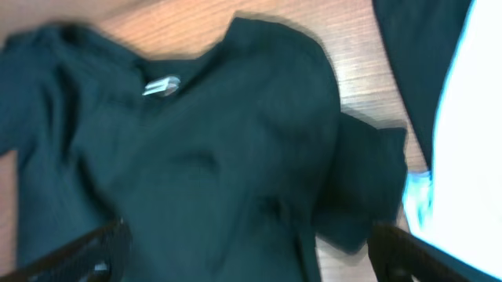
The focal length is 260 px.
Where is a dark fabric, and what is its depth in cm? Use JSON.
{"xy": [359, 198], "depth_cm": 24.1}
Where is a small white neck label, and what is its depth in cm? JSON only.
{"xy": [162, 86], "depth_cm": 29.5}
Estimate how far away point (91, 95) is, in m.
0.325
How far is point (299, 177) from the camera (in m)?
0.252
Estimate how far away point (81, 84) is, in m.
0.328
